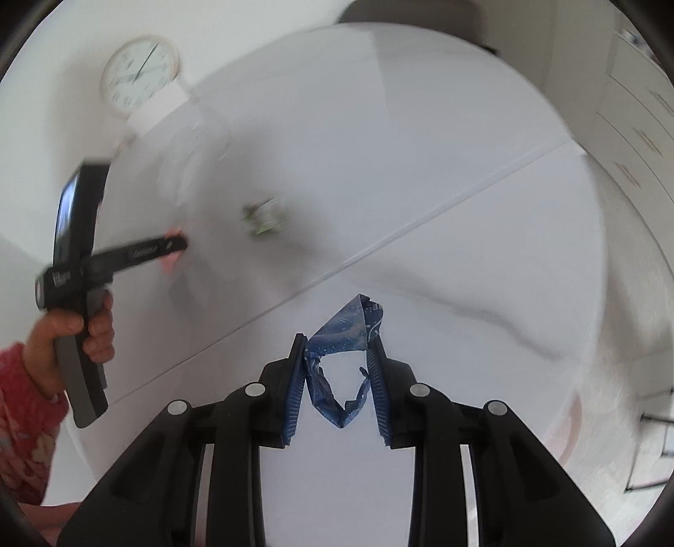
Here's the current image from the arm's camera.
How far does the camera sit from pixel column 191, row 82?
Estimated at 20.6 inches.
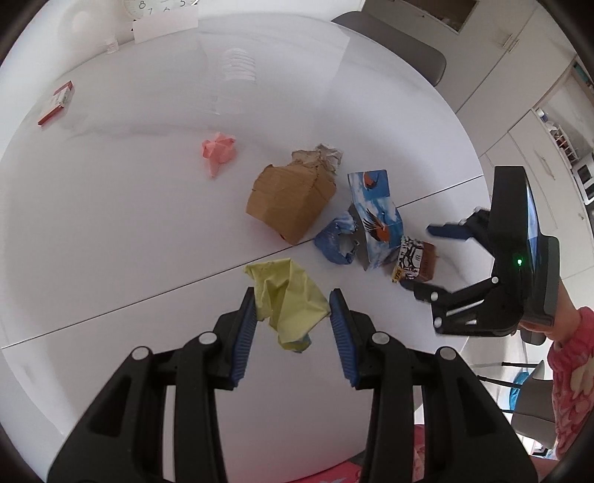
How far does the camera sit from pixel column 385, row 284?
Estimated at 9.2 inches.
